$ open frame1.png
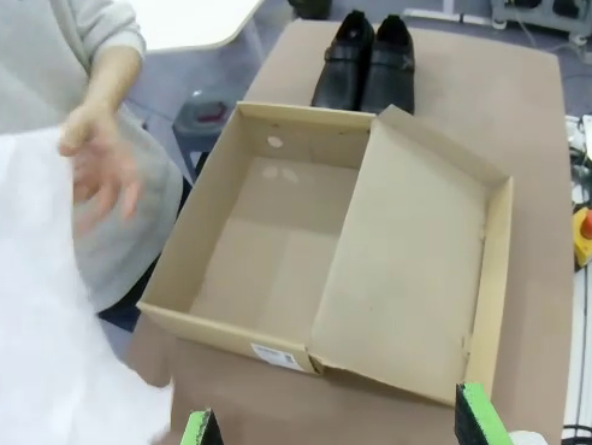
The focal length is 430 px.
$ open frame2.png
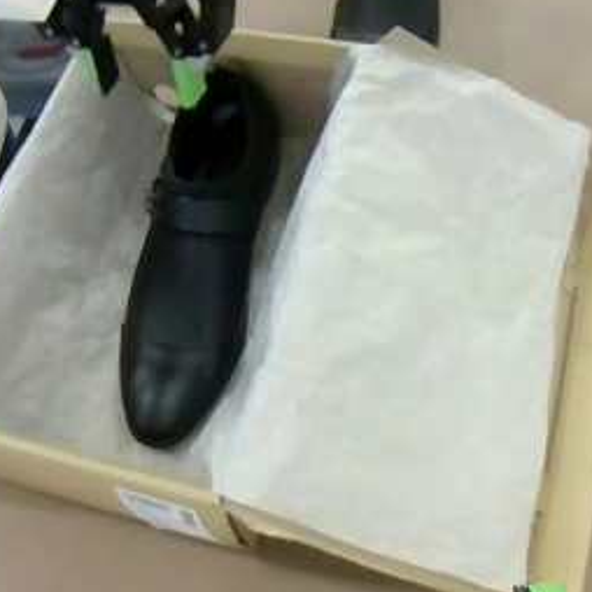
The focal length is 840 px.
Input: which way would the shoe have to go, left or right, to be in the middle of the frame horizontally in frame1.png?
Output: Left
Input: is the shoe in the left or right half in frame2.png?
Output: Left
